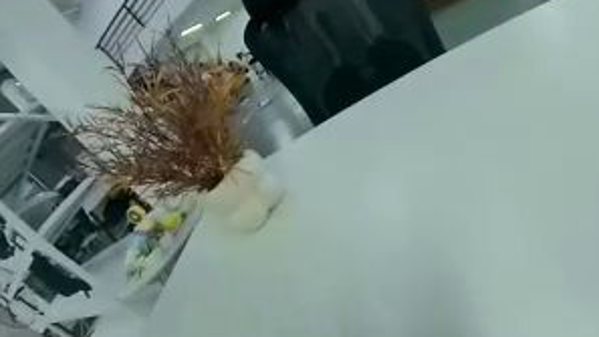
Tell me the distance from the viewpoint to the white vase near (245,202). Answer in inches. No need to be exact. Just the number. 15
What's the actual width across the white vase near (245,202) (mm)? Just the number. 83
